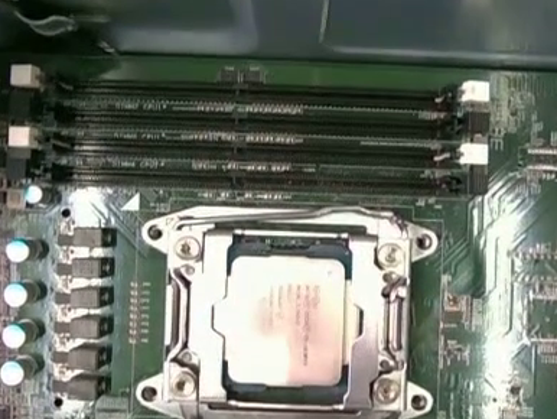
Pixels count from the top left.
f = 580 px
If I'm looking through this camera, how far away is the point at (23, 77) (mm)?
188 millimeters.
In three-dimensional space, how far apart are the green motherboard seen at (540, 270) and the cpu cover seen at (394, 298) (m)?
0.054 meters.
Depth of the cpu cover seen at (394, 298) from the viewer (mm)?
192 millimeters.
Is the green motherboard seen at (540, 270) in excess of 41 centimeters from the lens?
Nope.
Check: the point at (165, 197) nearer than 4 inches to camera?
Nope.
